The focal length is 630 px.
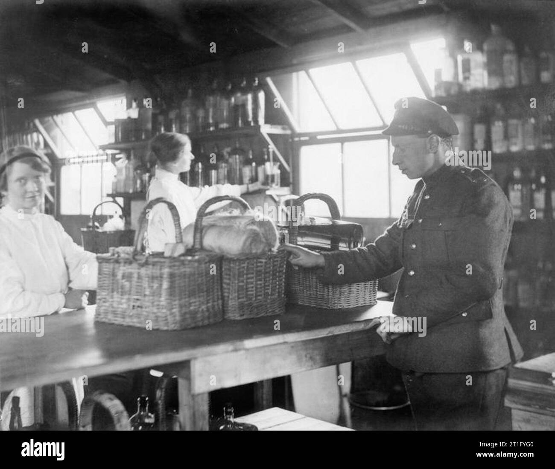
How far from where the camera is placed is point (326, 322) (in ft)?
6.82

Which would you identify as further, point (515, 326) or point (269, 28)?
point (269, 28)

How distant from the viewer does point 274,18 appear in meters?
4.65

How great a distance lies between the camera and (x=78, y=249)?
8.33 feet

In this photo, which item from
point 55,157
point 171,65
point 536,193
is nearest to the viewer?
point 536,193

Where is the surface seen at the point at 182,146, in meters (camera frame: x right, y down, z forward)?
(-0.56, -0.52, 3.74)

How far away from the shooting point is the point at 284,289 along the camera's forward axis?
221 centimetres

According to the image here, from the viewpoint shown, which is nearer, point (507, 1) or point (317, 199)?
point (507, 1)

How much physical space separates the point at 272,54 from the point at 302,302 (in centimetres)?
316

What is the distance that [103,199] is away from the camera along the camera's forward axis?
7.46 metres

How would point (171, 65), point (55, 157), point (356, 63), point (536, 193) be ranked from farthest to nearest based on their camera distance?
point (55, 157), point (171, 65), point (356, 63), point (536, 193)

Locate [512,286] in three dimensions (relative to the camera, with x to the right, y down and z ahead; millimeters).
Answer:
(1361, 299, 3652)

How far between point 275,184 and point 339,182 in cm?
50

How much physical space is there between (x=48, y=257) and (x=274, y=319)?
0.93 meters

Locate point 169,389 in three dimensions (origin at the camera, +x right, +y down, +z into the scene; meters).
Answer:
(-0.56, 0.81, 3.27)

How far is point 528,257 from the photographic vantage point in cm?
366

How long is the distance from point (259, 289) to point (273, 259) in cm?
11

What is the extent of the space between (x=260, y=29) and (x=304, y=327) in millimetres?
3235

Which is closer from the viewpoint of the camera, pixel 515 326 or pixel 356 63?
pixel 515 326

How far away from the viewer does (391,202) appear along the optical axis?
4598mm

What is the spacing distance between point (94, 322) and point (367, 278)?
96 centimetres

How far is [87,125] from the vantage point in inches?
296

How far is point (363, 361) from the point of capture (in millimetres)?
3799
